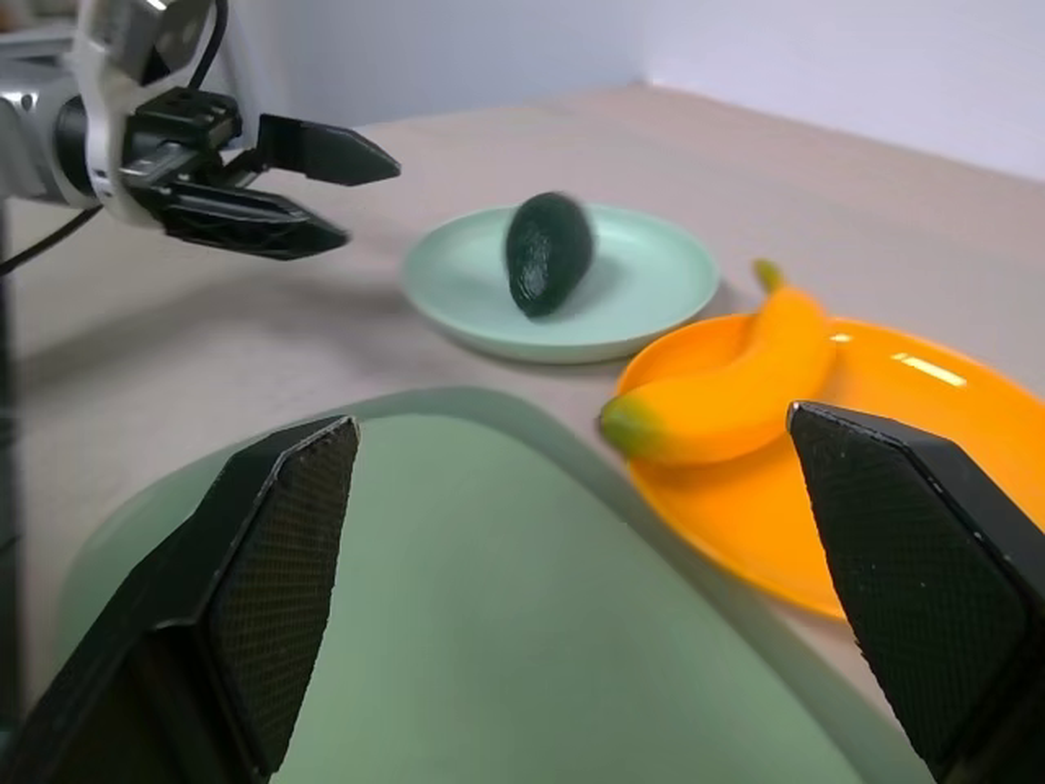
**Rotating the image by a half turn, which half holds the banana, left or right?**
left

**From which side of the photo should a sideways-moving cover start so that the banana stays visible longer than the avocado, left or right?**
left

